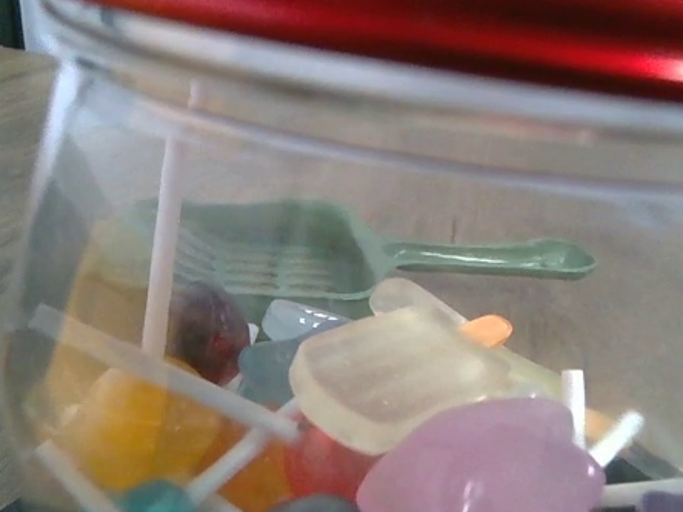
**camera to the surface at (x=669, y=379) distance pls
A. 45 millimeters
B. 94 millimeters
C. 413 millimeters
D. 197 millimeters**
D

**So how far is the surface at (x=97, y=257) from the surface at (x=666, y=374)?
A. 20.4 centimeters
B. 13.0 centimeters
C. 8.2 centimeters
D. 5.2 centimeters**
A

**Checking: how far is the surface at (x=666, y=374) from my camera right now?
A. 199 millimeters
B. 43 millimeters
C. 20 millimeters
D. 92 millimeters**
A

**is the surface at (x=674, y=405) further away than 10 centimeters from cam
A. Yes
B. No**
A

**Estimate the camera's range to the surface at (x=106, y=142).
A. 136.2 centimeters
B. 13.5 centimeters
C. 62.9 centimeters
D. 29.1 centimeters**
D

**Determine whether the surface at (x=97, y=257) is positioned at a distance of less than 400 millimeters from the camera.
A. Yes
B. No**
A

